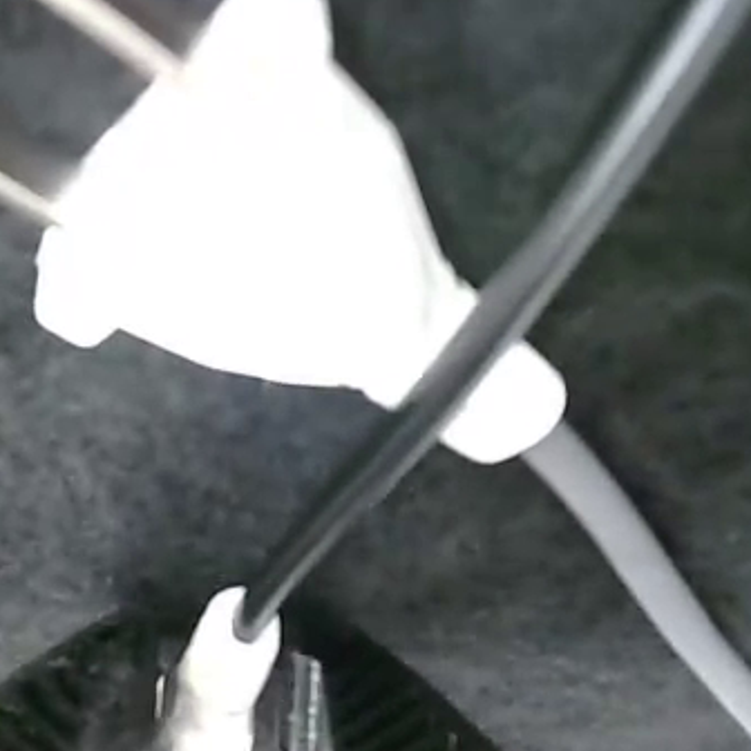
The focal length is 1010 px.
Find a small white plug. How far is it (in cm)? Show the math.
Position in the image: (240, 229)
Edge pixels: (130, 112), (420, 372)
Apparent size = √((420 − 130)² + (372 − 112)²) = 389 px
Actual size ≈ 2.9 cm
Distance from the camera = focal length × actual size / apparent size = 1010 × 2.9 / 389 = 7.5 cm
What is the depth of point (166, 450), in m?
0.099
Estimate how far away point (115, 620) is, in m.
0.121
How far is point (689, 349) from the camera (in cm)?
8.3
